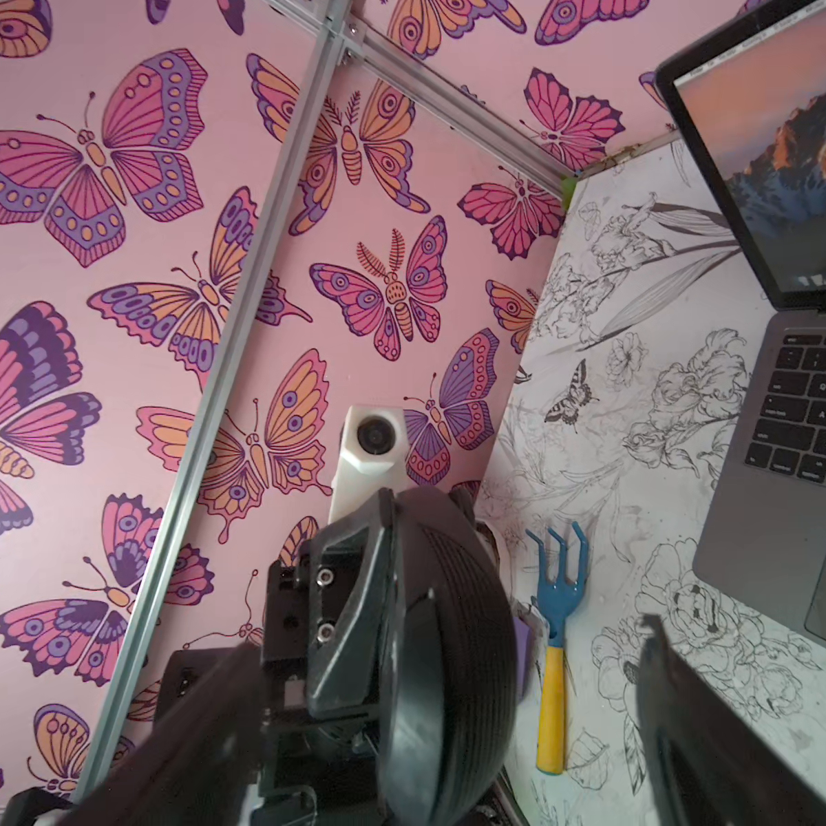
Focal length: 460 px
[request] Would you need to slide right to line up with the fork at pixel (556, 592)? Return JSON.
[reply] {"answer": true}
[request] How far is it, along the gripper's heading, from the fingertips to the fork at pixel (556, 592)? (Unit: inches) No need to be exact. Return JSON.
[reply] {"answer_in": 12}
